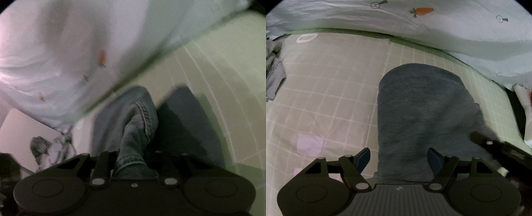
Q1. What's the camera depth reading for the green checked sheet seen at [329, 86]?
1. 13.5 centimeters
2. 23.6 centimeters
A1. 2.

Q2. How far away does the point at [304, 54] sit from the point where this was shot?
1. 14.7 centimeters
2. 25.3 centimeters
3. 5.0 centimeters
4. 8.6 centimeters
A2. 2.

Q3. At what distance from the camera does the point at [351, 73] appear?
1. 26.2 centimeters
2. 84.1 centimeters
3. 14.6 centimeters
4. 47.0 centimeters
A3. 1.

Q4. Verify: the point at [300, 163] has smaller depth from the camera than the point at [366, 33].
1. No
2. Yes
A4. 2.

